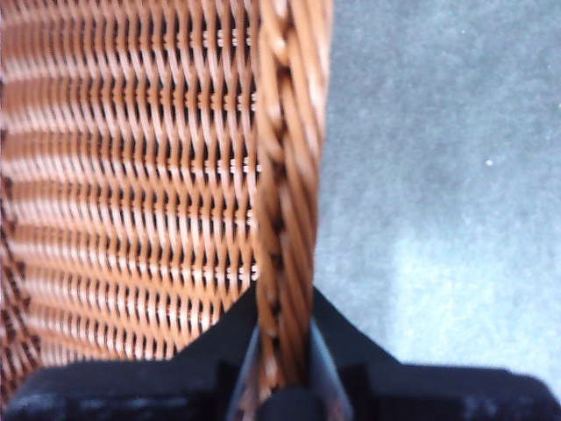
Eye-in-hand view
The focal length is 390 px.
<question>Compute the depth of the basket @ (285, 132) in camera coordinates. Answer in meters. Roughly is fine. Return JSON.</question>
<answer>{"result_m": 0.09}</answer>
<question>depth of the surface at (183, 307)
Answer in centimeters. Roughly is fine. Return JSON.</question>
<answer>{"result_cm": 16}</answer>
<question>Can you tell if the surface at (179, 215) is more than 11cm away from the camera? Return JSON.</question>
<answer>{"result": true}</answer>
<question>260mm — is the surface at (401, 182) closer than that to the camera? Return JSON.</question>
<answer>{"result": true}</answer>
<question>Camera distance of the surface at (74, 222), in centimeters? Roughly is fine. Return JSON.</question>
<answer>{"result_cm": 17}</answer>
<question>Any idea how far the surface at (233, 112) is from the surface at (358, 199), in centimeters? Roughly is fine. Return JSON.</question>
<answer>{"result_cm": 6}</answer>
